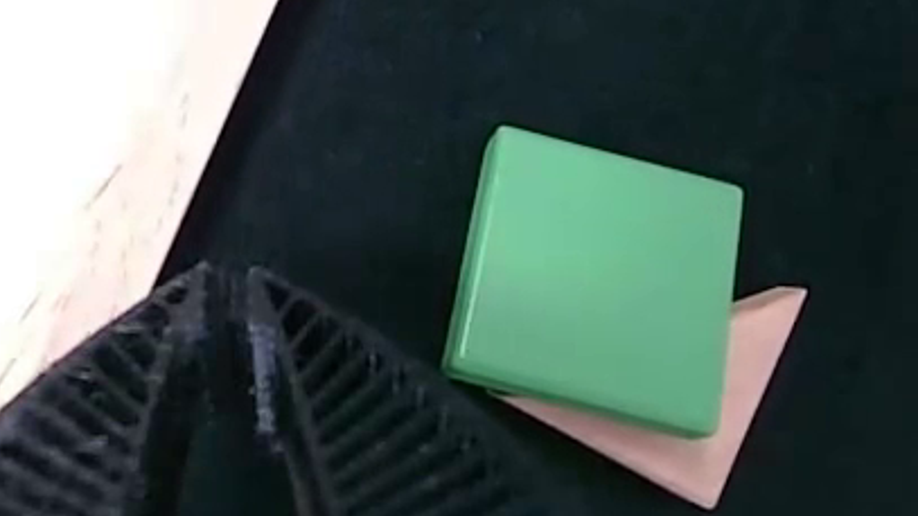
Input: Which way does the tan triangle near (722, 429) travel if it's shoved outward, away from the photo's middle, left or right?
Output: Right.
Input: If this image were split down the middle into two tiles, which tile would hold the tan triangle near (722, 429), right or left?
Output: Right.
